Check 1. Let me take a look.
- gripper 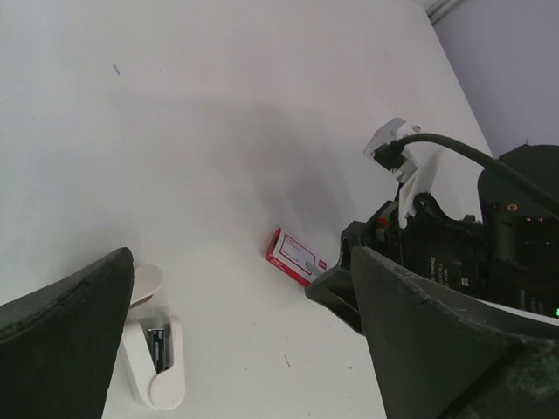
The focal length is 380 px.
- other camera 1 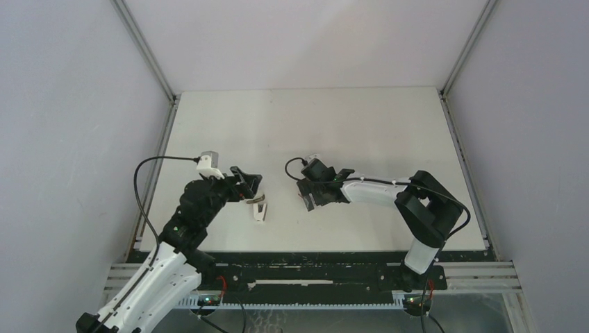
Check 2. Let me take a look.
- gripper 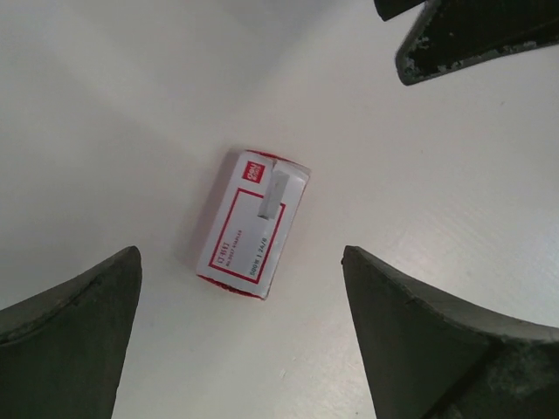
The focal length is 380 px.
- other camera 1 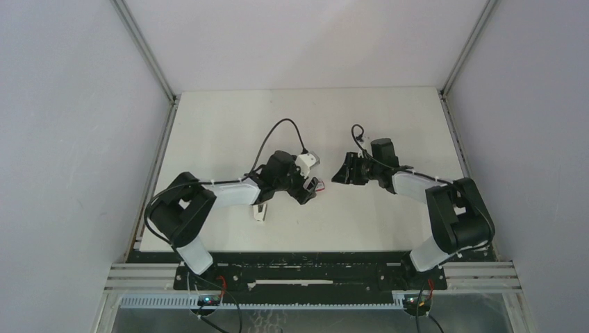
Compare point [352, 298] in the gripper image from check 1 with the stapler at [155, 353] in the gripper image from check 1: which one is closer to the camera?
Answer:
The stapler at [155, 353] in the gripper image from check 1 is closest.
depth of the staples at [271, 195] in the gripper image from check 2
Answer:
It's 195 mm away.
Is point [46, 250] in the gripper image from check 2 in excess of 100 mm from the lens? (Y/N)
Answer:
Y
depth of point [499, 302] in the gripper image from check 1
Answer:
Maybe 272 mm.
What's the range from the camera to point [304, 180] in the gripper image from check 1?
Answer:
It's about 445 mm away.
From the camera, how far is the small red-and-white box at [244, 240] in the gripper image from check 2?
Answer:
Estimated at 188 mm.
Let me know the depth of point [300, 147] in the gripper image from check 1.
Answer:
It's about 463 mm away.
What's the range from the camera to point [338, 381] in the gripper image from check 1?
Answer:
371 mm, roughly.
